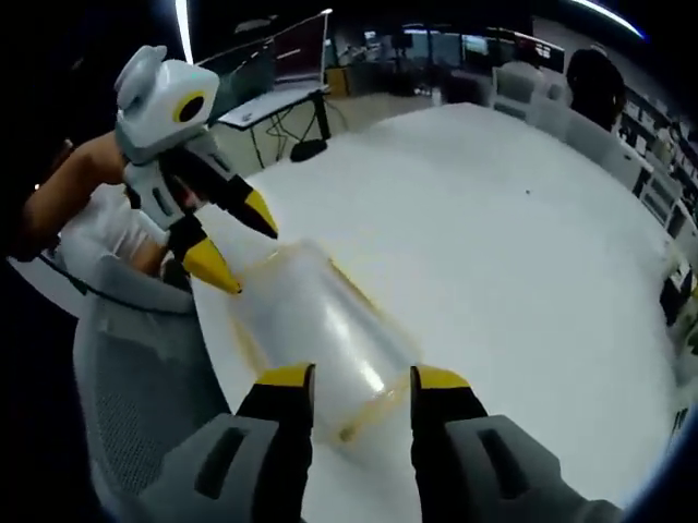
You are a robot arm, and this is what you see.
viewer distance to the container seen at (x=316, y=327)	9.7 in
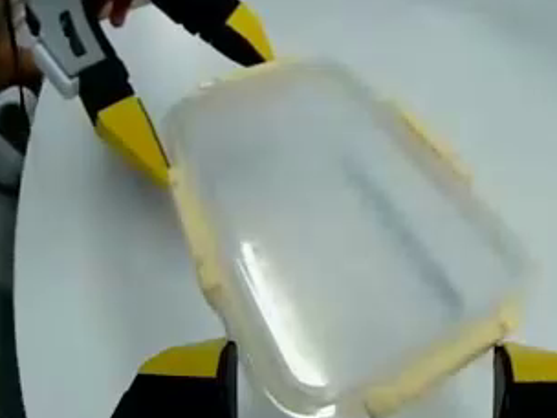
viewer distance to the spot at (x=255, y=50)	8.3 in
